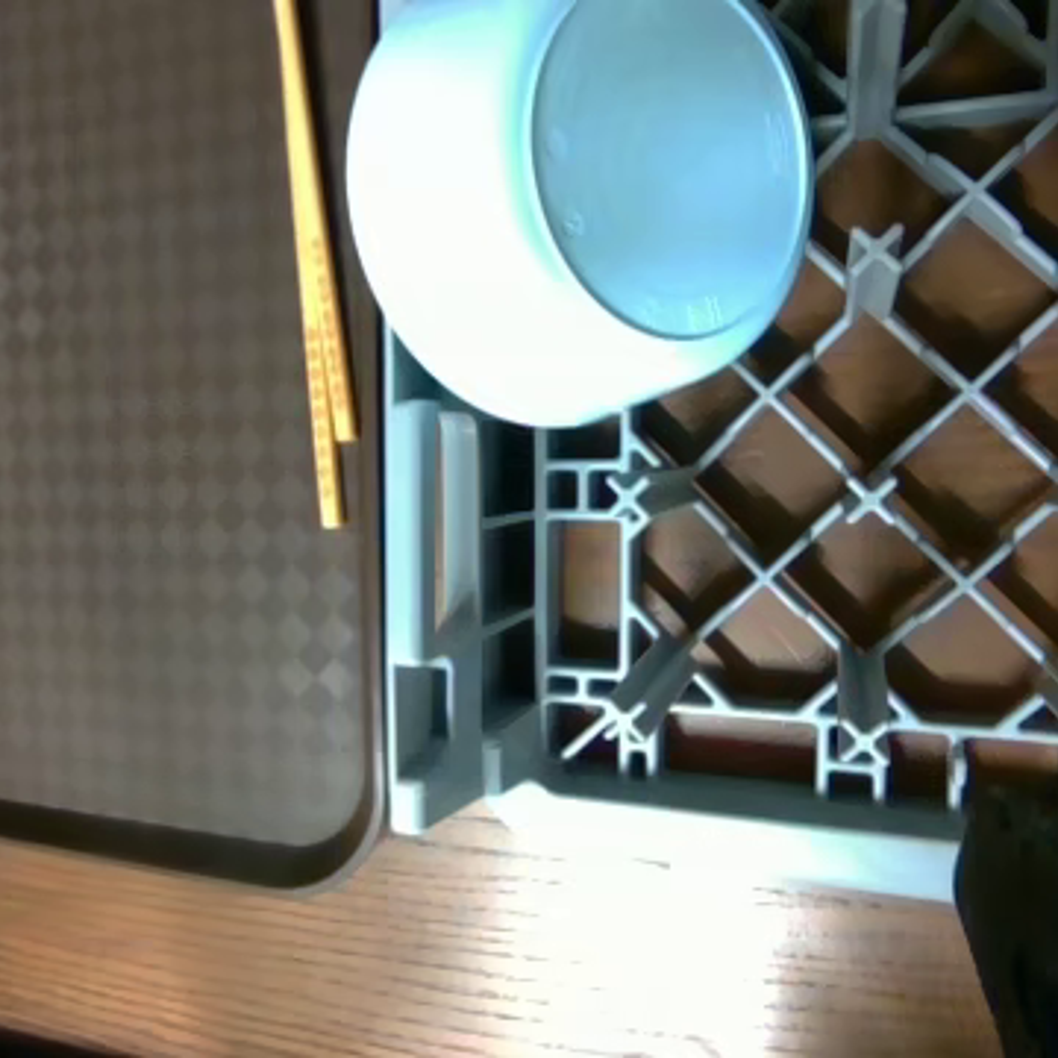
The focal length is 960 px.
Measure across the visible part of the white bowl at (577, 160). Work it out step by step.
Physical span ≈ 10.9 cm
Edge pixels: (351, 213), (809, 213)
Span in pixels = 809 − 351 = 458 px
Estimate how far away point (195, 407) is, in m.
0.371
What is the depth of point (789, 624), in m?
0.297
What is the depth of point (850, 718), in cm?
23.0
